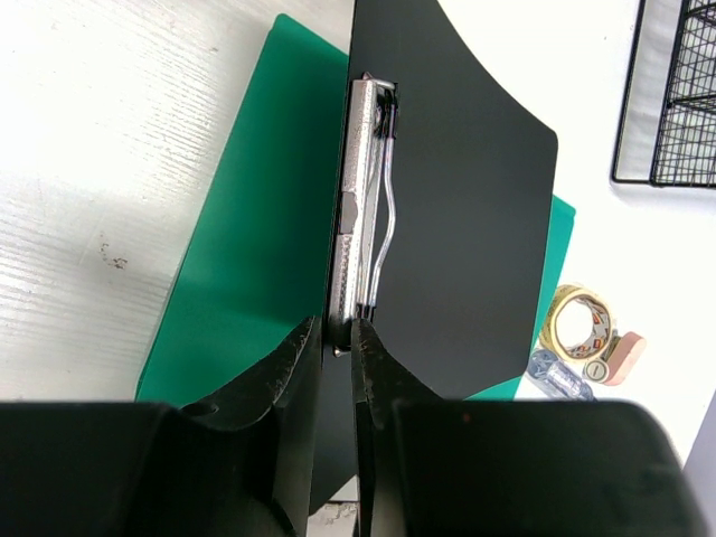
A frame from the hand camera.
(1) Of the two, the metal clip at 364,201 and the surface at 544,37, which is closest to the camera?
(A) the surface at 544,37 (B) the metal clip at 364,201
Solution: (B)
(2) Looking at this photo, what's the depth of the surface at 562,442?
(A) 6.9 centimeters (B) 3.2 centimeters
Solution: (B)
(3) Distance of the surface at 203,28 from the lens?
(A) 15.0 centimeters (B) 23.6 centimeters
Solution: (B)
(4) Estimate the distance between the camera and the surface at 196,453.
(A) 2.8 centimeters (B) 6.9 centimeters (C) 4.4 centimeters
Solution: (C)
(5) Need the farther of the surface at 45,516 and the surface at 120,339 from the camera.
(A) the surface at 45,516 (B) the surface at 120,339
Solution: (B)
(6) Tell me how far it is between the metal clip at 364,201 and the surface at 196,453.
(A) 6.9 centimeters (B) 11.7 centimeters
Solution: (B)
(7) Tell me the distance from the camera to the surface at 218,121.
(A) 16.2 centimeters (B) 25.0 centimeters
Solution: (B)
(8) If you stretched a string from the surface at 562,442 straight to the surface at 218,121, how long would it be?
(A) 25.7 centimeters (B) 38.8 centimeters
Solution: (A)
